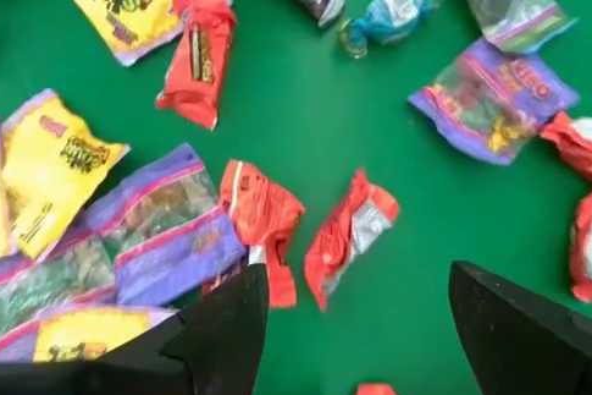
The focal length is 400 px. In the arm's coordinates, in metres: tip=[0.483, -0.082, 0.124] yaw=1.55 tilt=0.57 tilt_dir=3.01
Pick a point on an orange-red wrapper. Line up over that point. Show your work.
Orange-red wrapper: pixel (364, 214)
Where the gripper would land: (322, 297)
Error right in the picture ≈ 0.022 m
Error up in the picture ≈ 0.045 m
Picture right, in the arm's axes = (cos(yaw), sin(yaw)) = (cos(1.55), sin(1.55)) = (0.021, 1.000)
Picture up, in the arm's axes = (-sin(yaw), cos(yaw)) = (-1.000, 0.021)
Move = error right × picture right + error up × picture up = 0.022 × (0.021, 1.000) + 0.045 × (-1.000, 0.021) = (-0.045, 0.023) m
Target = tip + move = (0.483, -0.082) + (-0.045, 0.023) = (0.438, -0.059) m
Length of the move = √((-0.045)² + 0.023²) = 0.051 m
Lined up before the move (within 0.02 m)? 0.051 ≥ 0.02, so no
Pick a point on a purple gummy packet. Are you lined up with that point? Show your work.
Purple gummy packet: pixel (494, 97)
Where the gripper would land: (322, 297)
Error right in the picture ≈ 0.109 m
Error up in the picture ≈ 0.125 m
Picture right, in the arm's axes = (cos(yaw), sin(yaw)) = (cos(1.55), sin(1.55)) = (0.021, 1.000)
Picture up, in the arm's axes = (-sin(yaw), cos(yaw)) = (-1.000, 0.021)
Move = error right × picture right + error up × picture up = 0.109 × (0.021, 1.000) + 0.125 × (-1.000, 0.021) = (-0.123, 0.112) m
Target = tip + move = (0.483, -0.082) + (-0.123, 0.112) = (0.360, 0.030) m
Length of the move = √((-0.123)² + 0.112²) = 0.166 m
Lined up (within 0.02 m)? 0.166 ≥ 0.02, so no
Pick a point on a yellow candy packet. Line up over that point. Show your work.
Yellow candy packet: pixel (60, 160)
Where the gripper would land: (322, 297)
Error right in the picture ≈ -0.145 m
Error up in the picture ≈ 0.071 m
Picture right, in the arm's axes = (cos(yaw), sin(yaw)) = (cos(1.55), sin(1.55)) = (0.021, 1.000)
Picture up, in the arm's axes = (-sin(yaw), cos(yaw)) = (-1.000, 0.021)
Move = error right × picture right + error up × picture up = -0.145 × (0.021, 1.000) + 0.071 × (-1.000, 0.021) = (-0.074, -0.144) m
Target = tip + move = (0.483, -0.082) + (-0.074, -0.144) = (0.409, -0.226) m
Length of the move = √((-0.074)² + (-0.144)²) = 0.162 m
Lined up before the move (within 0.02 m)? 0.162 ≥ 0.02, so no
